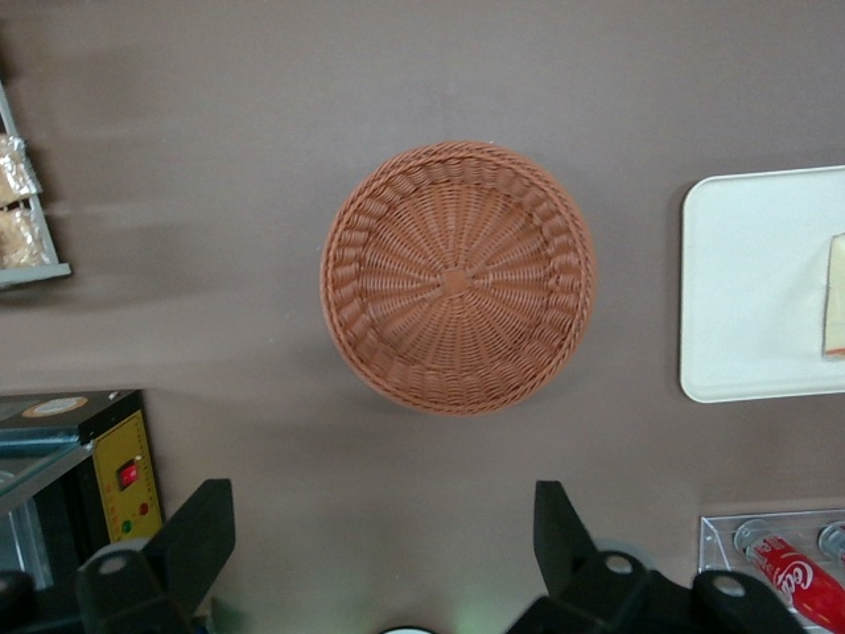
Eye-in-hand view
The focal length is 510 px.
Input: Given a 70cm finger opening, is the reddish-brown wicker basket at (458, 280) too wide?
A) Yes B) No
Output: B) No
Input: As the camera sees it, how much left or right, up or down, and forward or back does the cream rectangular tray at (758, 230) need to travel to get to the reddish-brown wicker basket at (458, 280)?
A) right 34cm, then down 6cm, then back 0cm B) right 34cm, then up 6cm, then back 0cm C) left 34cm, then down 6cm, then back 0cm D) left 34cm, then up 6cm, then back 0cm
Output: C) left 34cm, then down 6cm, then back 0cm
